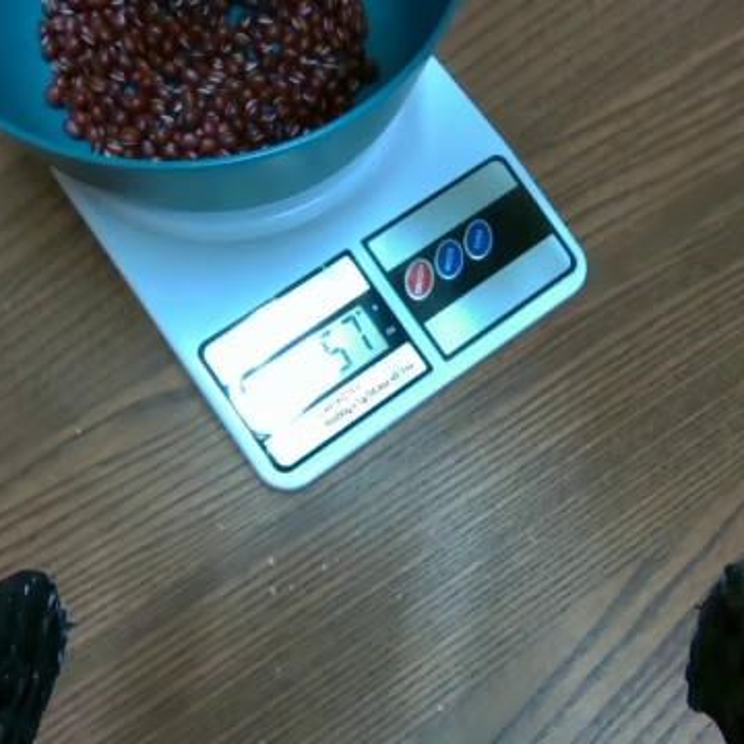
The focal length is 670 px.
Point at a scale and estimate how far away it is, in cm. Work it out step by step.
Pixel: (331, 298)
Opposite edges: (167, 339), (486, 120)
Span in pixels = sqrt((486 - 167)^2 + (339 - 120)^2) = 387 px
Physical span ≈ 15.0 cm
Depth = focal length * physical span / span in pixels = 670 * 15.0 / 387 = 26.0 cm
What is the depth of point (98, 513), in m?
0.245
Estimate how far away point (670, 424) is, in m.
0.270
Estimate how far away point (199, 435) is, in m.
0.254
